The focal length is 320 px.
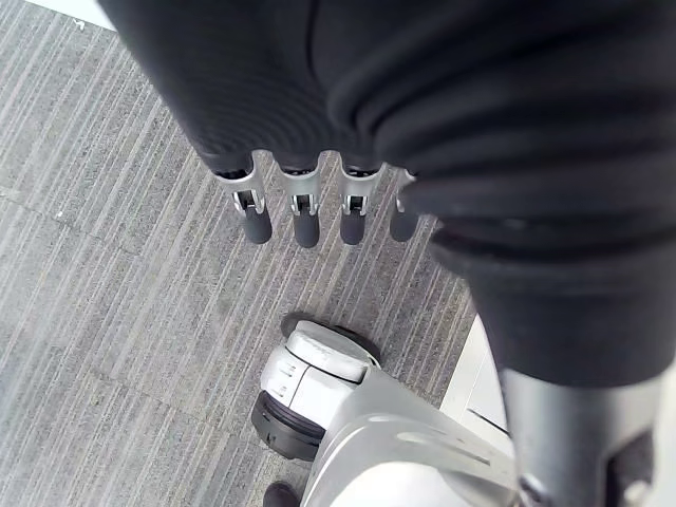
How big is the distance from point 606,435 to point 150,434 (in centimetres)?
72.6

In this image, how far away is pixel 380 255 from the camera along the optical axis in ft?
2.068

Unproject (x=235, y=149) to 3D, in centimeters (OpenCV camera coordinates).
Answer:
(-3.6, -3.6, 10.2)

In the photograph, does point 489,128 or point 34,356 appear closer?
point 489,128

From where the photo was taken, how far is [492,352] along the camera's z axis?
84mm

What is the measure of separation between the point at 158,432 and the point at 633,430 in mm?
720

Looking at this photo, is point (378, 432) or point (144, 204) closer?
point (378, 432)

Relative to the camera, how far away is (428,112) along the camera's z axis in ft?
0.209

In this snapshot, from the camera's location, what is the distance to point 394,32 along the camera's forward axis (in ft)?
0.185

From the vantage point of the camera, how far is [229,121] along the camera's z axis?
87 millimetres

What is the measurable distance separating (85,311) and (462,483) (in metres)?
0.728

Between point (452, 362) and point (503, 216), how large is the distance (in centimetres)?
60.2

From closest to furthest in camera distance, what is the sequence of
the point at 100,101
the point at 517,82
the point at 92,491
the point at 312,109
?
the point at 517,82, the point at 312,109, the point at 92,491, the point at 100,101

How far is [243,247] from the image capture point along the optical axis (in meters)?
0.629

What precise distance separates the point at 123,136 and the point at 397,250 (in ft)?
1.975

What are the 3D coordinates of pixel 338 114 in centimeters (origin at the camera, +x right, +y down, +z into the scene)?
(-0.2, -3.7, 8.0)

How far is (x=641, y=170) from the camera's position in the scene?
0.055 metres

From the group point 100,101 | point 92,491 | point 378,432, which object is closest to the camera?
point 378,432

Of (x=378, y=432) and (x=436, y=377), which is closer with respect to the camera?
(x=378, y=432)

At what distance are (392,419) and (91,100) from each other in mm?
837

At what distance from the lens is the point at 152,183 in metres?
0.639

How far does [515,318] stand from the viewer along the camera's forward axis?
7.1 centimetres

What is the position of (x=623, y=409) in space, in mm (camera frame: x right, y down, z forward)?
(69, 36, 79)
